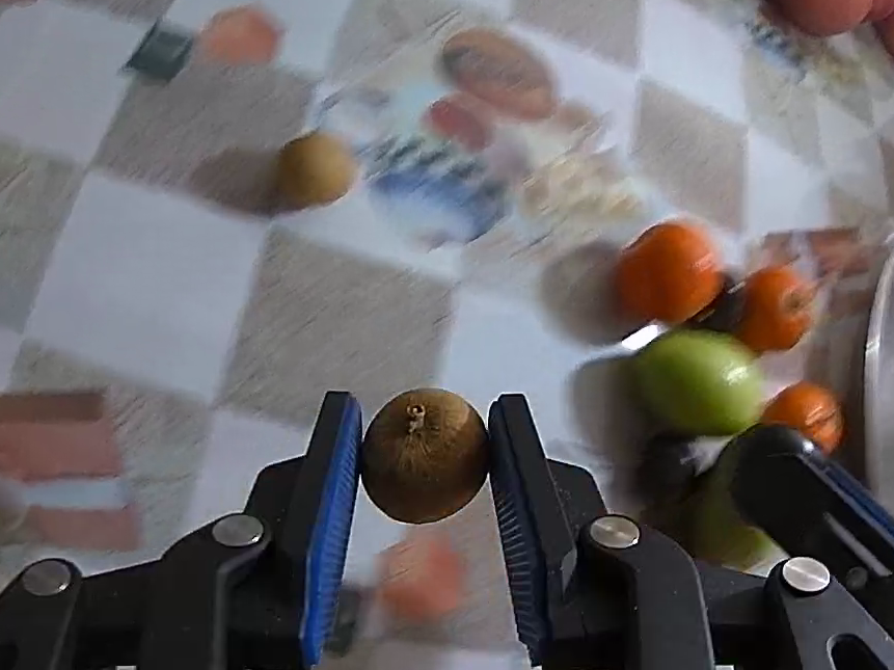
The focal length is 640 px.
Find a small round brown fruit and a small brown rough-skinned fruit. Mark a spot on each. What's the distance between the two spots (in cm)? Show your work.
Small round brown fruit: pixel (316, 164), depth ~ 19.9 cm
Small brown rough-skinned fruit: pixel (426, 441), depth ~ 11.2 cm
Difference in the image plane ~ 6.9 cm
Depth difference = 19.9 - 11.2 = 8.7 cm
Straight-line distance = sqrt(difference in the image plane**2 + depth difference**2) = sqrt(6.9**2 + 8.7**2) = 11.1 cm
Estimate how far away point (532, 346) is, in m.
0.23
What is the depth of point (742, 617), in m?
0.06
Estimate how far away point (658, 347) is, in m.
0.21
